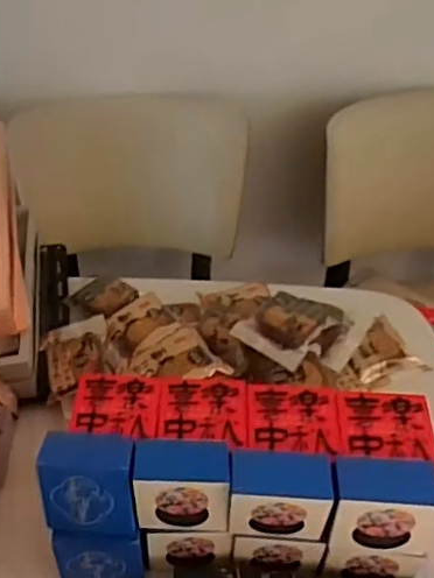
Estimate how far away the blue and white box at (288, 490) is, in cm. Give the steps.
Opposite edges: (230, 495), (334, 495)
True size ~ 9.5 cm
Size in pixels = 334 - 230 = 104 px
Focal length ~ 660 px
Depth = focal length * true size / size in pixels = 660 * 9.5 / 104 = 60.3 cm
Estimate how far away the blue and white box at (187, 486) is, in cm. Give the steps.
Opposite edges: (132, 486), (230, 486)
True size ~ 9.2 cm
Size in pixels = 230 - 132 = 98 px
Depth = focal length * true size / size in pixels = 660 * 9.2 / 98 = 62.0 cm
